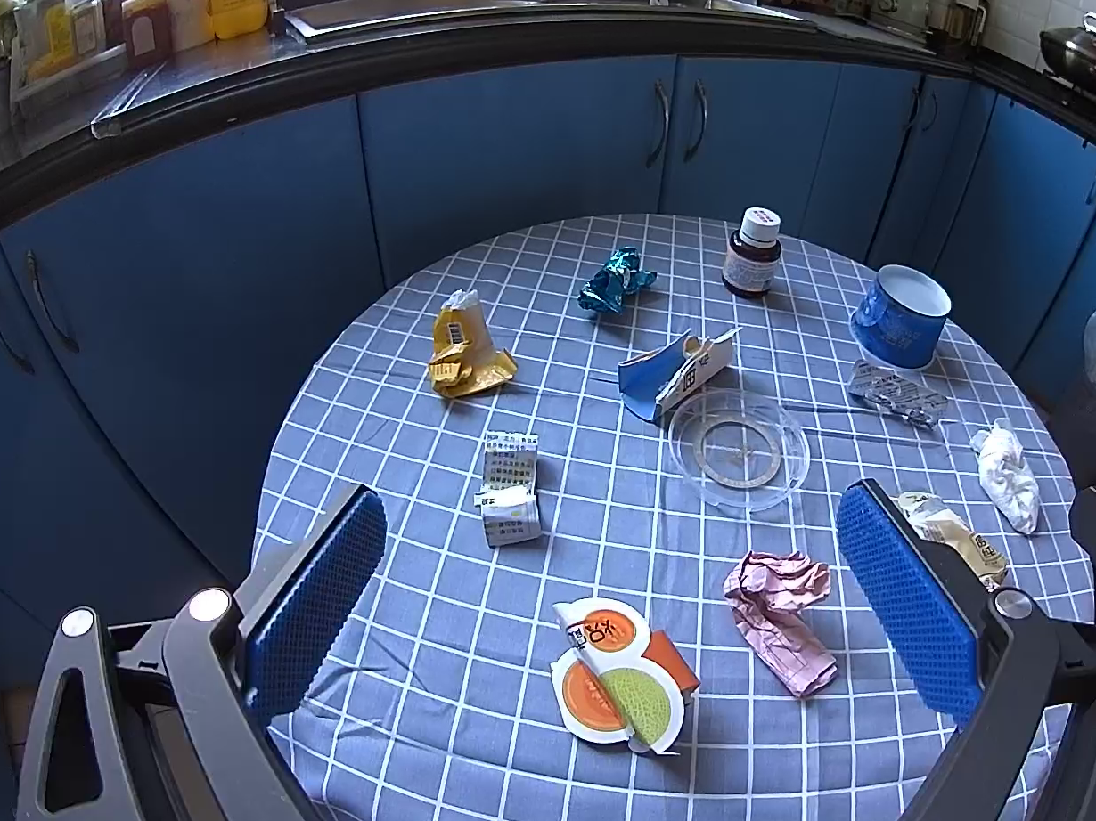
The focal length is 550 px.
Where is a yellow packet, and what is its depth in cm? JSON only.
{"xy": [462, 353], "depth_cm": 35.8}
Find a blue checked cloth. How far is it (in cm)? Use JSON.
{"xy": [453, 776], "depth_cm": 17.8}
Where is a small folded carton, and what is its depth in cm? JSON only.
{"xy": [511, 486], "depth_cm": 29.6}
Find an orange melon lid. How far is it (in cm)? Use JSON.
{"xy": [622, 686], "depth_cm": 19.2}
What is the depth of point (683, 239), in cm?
52.3
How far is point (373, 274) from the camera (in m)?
0.530
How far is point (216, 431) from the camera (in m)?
0.493
